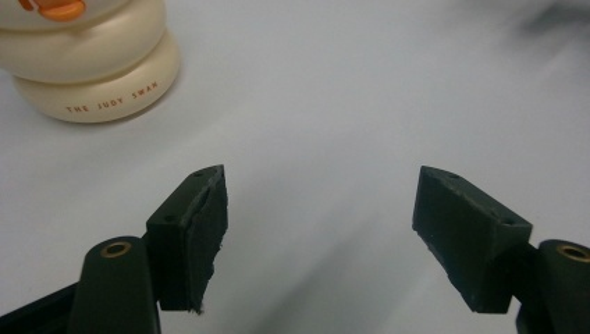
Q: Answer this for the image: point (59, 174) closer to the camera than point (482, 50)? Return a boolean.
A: True
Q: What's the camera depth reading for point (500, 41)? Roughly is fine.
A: About 281 millimeters.
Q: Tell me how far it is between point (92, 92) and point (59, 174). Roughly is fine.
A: About 54 millimeters.
